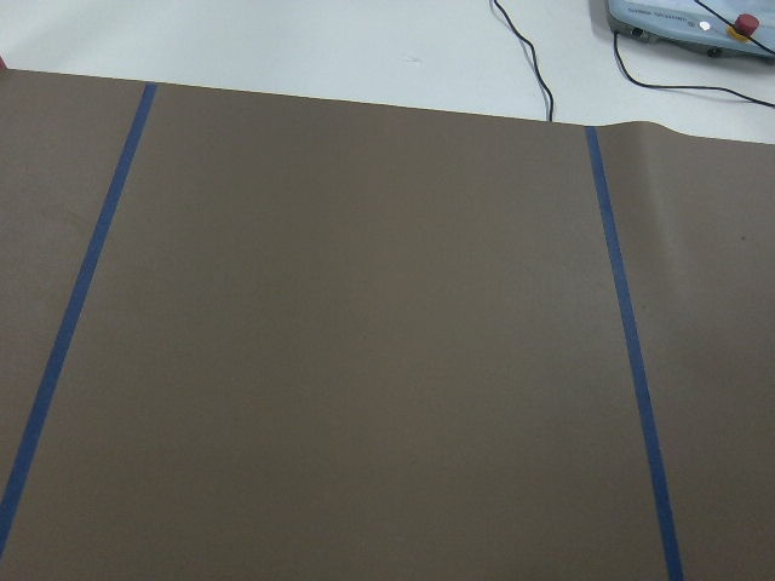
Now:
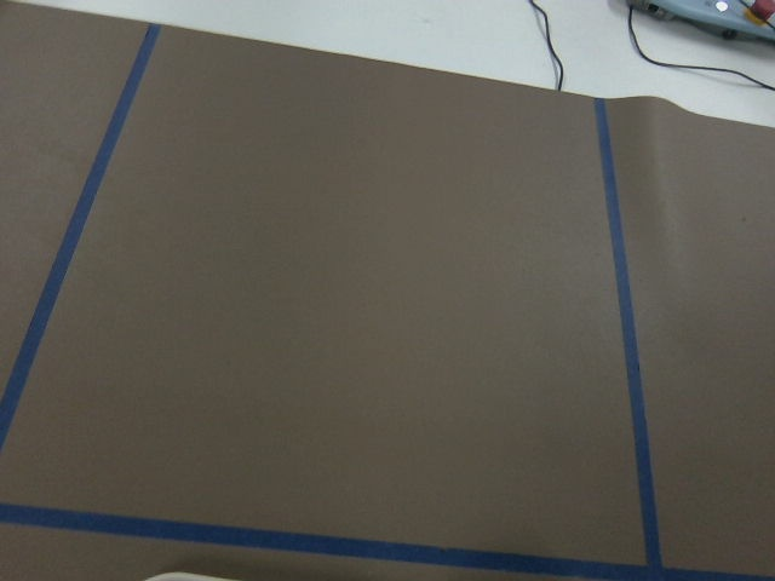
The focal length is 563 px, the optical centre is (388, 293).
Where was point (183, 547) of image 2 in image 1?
out of view
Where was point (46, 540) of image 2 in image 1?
out of view
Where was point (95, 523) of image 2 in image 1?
out of view
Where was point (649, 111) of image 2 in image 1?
[640, 137]
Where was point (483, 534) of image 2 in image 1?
out of view
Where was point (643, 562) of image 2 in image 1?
out of view
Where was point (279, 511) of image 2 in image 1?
out of view
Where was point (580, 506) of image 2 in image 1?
out of view
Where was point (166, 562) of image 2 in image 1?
out of view
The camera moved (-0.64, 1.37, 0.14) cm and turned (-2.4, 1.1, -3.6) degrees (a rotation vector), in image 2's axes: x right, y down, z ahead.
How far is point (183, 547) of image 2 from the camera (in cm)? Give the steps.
Match in image 1: out of view, so can't triangulate
Depth ≈ 30.6 cm
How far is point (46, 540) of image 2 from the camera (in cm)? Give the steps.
Match in image 1: out of view, so can't triangulate
Depth ≈ 29.9 cm
